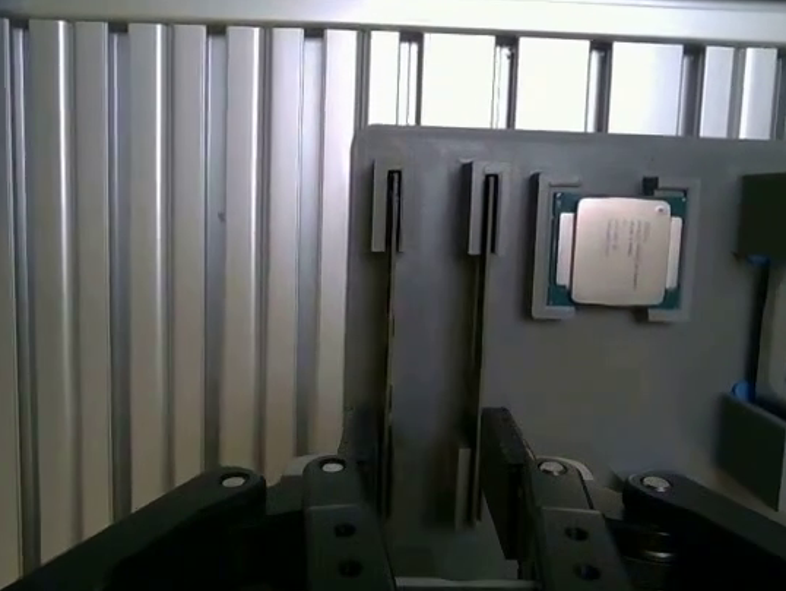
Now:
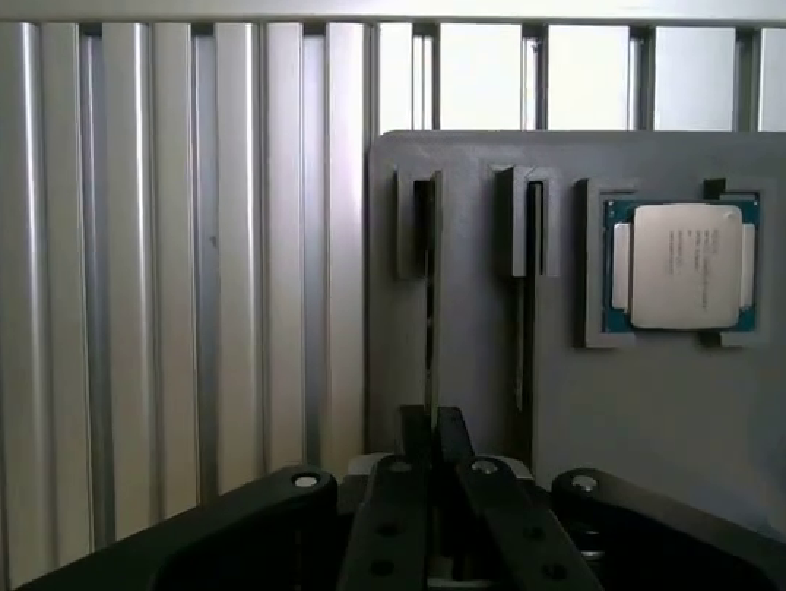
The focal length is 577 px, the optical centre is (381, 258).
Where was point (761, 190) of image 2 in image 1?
[689, 189]
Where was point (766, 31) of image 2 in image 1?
[710, 48]
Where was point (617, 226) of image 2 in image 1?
[563, 214]
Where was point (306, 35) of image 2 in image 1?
[306, 39]
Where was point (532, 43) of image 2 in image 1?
[506, 51]
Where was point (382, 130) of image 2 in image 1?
[369, 123]
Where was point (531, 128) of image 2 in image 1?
[498, 126]
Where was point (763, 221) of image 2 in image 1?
[689, 215]
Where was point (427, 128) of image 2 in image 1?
[409, 122]
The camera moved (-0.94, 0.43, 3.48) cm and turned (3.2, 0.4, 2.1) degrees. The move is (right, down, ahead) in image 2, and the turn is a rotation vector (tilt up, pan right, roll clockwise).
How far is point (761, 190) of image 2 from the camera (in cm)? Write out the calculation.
Same point in image 1: (689, 189)
Lens distortion: small
Without the rotation = (689, 189) rotated by (-3.2, -0.4, -2.1) degrees = (680, 211)
Shift in x = 680 − 761 = -81 px
Pixels from centre = 680 − 381 = 299 px
Depth = (focal length × move right − pixels from centre × move ahead) / shift = (577 × (-0.94) − 299 × 3.48) / (-81) = (-542.38 − 1040.52) / (-81) = -1582.9 / (-81) = 19.5 cm
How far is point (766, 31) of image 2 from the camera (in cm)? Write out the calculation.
Same point in image 1: (710, 48)
Lens distortion: small
Without the rotation = (710, 48) rotated by (-3.2, -0.4, -2.1) degrees = (691, 73)
Shift in x = 691 − 766 = -75 px
Pixels from centre = 691 − 381 = 310 px
Depth = (focal length × move right − pixels from centre × move ahead) / shift = (577 × (-0.94) − 310 × 3.48) / (-75) = (-542.38 − 1078.8) / (-75) = -1621.18 / (-75) = 21.6 cm
